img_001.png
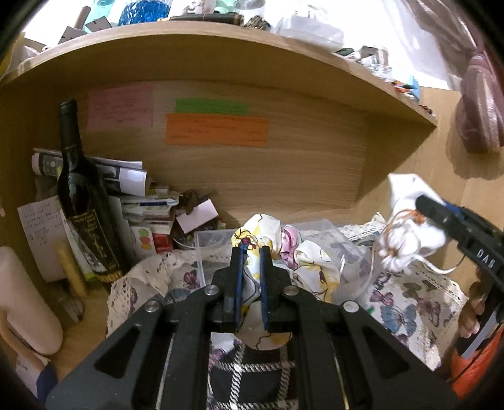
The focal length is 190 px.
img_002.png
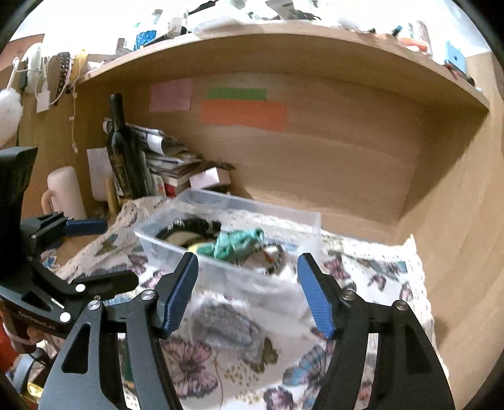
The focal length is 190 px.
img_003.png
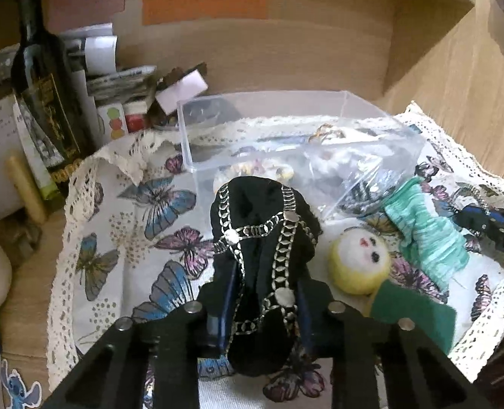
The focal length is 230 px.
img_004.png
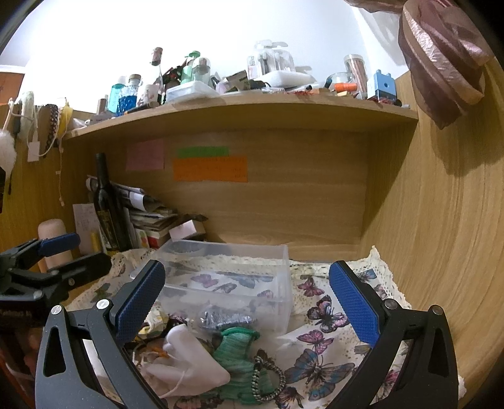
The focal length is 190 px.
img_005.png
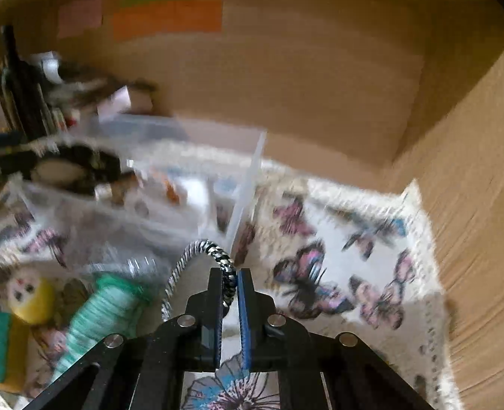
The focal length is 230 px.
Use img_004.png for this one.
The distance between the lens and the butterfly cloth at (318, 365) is 17.4cm.
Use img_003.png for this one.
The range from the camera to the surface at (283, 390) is 10.0cm.
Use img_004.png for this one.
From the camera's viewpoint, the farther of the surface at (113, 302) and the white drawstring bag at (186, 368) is the white drawstring bag at (186, 368).
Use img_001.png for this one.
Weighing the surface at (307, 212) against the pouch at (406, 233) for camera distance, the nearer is the pouch at (406, 233).
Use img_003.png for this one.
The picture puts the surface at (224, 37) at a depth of 31.5cm.
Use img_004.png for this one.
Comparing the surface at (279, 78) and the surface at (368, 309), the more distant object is the surface at (279, 78).
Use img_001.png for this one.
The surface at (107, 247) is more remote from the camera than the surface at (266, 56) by 3.2cm.
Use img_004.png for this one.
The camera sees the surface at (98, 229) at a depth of 40.3cm.
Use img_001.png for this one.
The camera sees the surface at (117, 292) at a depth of 20.9cm.
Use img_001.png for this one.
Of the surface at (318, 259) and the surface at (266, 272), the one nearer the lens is the surface at (266, 272).
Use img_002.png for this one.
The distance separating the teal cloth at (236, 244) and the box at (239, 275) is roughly 3.5cm.
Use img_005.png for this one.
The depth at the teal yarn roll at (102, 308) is 10.8cm.
